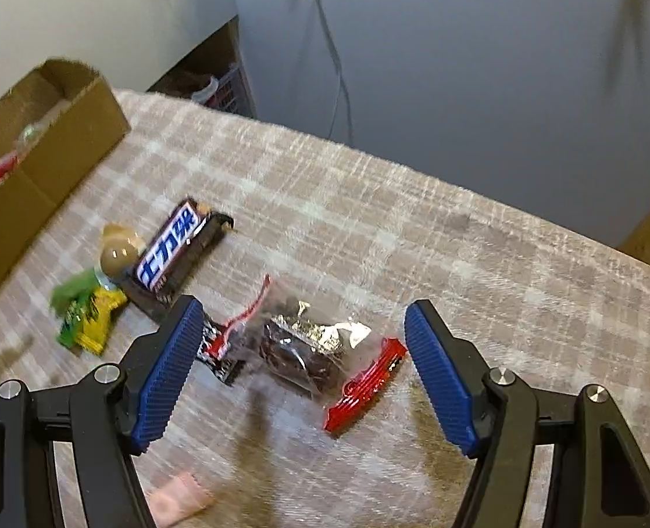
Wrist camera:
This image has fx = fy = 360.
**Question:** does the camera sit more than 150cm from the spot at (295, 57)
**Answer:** no

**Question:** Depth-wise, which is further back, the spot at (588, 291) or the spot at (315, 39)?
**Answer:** the spot at (315, 39)

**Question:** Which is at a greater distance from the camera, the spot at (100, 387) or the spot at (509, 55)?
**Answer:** the spot at (509, 55)

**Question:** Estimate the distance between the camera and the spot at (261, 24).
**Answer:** 60.4cm

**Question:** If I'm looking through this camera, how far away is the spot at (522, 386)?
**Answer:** 7.4cm

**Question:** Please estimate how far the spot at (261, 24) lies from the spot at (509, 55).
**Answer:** 48.6cm

